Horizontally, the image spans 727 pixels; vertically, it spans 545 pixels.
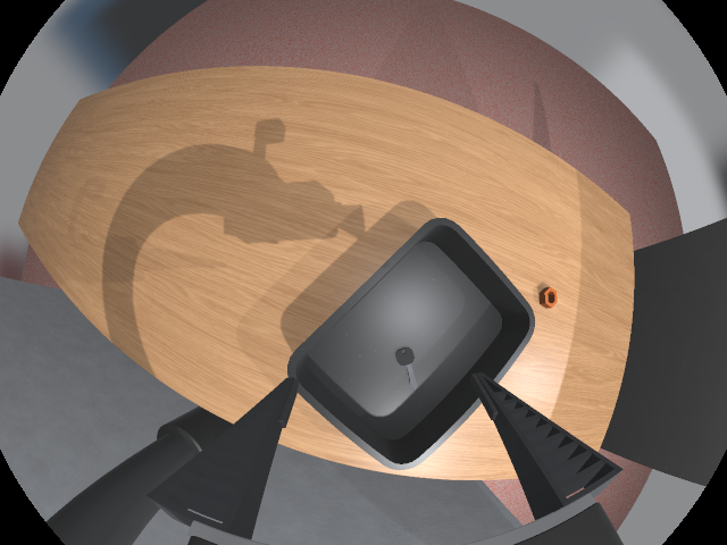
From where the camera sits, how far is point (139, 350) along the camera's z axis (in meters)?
0.251

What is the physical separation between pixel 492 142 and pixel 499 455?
0.476 metres

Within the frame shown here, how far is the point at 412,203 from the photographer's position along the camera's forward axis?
30.5 centimetres

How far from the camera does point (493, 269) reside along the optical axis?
0.763 feet

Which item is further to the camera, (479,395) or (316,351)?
(316,351)

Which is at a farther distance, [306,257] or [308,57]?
[308,57]

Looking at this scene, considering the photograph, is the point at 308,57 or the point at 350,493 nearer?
the point at 350,493

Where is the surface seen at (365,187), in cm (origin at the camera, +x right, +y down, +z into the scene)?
(0.2, -10.7, 30.5)

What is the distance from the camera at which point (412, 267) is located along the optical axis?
0.287 meters

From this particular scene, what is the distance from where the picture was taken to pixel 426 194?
1.011 feet

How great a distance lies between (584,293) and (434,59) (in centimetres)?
224.7

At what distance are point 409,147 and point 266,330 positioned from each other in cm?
30.5

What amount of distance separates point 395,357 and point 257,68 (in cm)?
55.4

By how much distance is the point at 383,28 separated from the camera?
162.1 cm

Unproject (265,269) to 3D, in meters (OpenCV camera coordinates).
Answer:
(-0.116, -0.003, 0.281)

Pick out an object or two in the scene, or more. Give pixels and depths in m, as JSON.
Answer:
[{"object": "key", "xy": [407, 362], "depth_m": 0.265}, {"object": "nut", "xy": [551, 298], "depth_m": 0.287}, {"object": "bin", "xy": [443, 337], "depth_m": 0.275}]

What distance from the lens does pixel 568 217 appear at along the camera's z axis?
12.59 inches

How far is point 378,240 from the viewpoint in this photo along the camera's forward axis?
0.965 feet
